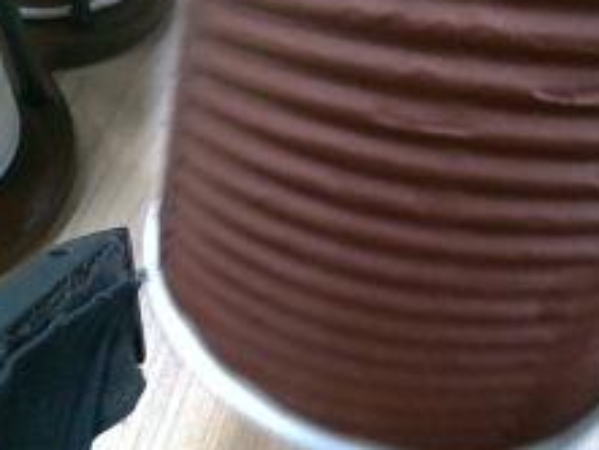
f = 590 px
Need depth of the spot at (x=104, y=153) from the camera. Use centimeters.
22.0 centimeters
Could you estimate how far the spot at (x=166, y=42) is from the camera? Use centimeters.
25.1 centimeters
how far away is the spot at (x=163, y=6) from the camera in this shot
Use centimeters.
25.0 centimeters
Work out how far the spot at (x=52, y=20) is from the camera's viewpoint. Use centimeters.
22.4 centimeters
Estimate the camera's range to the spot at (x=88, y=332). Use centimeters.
7.8 centimeters
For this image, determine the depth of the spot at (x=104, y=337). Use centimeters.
8.1 centimeters
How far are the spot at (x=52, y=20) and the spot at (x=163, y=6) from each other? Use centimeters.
4.5 centimeters
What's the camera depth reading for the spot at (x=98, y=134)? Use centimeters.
22.3 centimeters
